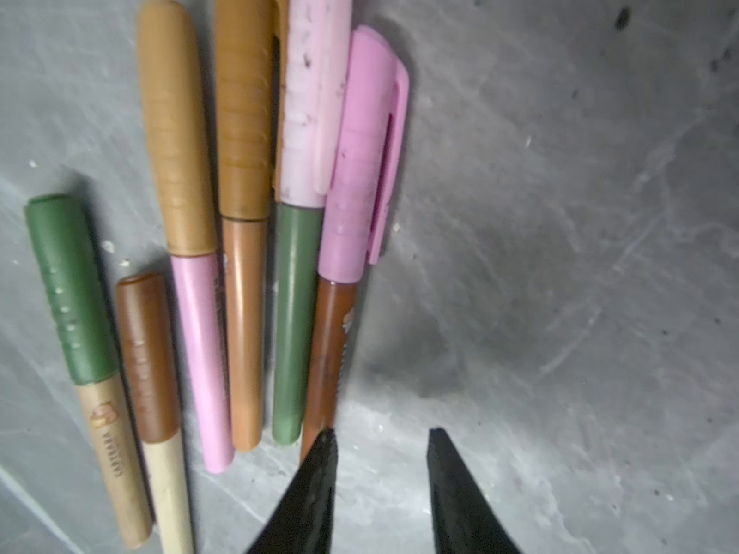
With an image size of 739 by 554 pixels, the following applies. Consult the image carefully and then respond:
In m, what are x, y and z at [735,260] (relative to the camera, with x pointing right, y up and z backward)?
(0.105, 0.005, -0.085)

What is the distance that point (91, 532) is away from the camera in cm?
15.1

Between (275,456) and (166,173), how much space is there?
0.102m

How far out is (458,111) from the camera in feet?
0.268

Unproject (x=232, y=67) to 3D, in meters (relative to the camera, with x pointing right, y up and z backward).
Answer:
(-0.032, 0.047, -0.073)

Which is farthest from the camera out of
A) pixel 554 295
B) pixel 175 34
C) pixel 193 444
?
pixel 193 444

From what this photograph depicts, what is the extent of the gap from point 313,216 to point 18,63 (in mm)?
95

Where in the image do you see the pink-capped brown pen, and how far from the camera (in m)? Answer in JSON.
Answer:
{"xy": [328, 346], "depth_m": 0.096}

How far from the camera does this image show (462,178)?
87 millimetres

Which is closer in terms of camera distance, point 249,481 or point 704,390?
point 704,390

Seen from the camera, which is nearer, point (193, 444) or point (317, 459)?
point (317, 459)

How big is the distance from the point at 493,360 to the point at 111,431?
0.137 metres

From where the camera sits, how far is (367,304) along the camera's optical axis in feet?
0.333

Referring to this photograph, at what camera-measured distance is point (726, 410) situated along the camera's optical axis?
0.100 meters

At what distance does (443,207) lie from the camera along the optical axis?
9.0 centimetres

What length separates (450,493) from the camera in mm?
69

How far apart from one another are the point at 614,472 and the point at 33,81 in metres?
0.221

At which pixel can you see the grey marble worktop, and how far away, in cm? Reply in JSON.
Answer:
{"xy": [588, 240], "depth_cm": 8.8}

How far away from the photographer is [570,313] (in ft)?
0.312
